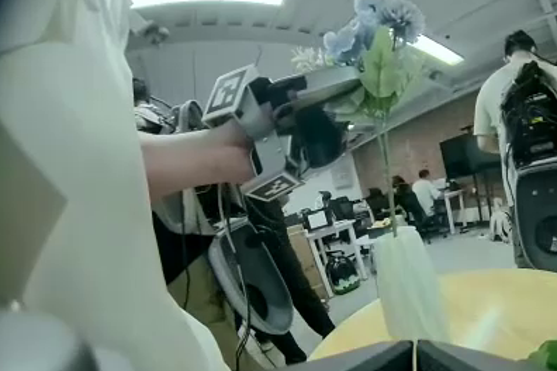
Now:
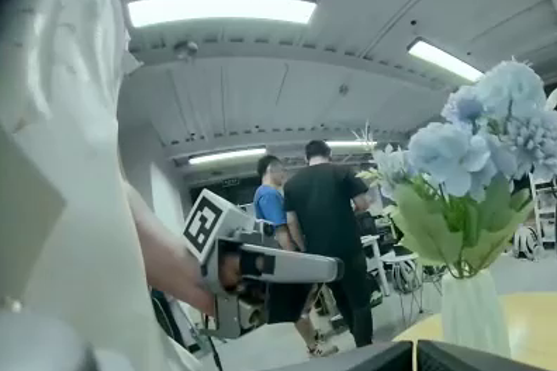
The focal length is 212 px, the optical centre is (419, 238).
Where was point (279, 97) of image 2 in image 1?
hidden
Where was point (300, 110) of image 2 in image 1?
hidden
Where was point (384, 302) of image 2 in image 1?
[361, 286]
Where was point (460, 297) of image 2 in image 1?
[384, 262]
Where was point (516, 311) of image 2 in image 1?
[474, 287]
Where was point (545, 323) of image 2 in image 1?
[499, 299]
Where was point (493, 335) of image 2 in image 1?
[418, 300]
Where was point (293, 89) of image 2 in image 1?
[265, 72]
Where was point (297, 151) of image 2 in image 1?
hidden
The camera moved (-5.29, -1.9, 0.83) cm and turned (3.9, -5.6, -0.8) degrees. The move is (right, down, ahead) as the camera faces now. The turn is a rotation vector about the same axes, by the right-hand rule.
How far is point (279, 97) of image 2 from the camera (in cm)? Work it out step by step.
Same point in image 1: hidden, so can't triangulate
Depth by eye ≈ 224.8 cm
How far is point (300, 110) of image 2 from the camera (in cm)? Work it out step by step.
Same point in image 1: hidden, so can't triangulate
Depth by eye ≈ 275.8 cm
